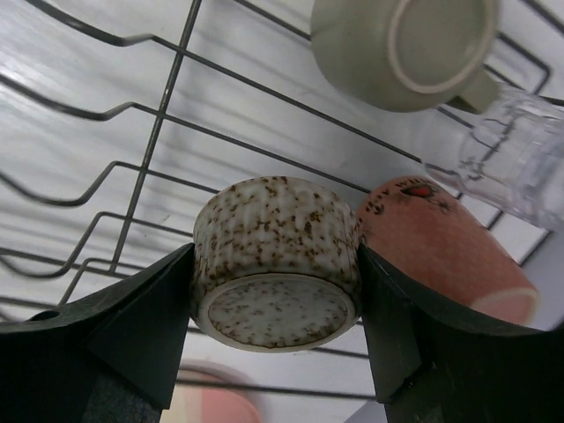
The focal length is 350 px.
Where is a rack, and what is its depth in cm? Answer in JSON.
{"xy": [182, 53], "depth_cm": 17.2}
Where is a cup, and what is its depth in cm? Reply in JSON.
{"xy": [416, 225], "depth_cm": 17.6}
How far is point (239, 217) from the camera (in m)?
0.116
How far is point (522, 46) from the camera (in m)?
0.206
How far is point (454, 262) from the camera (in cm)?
15.3
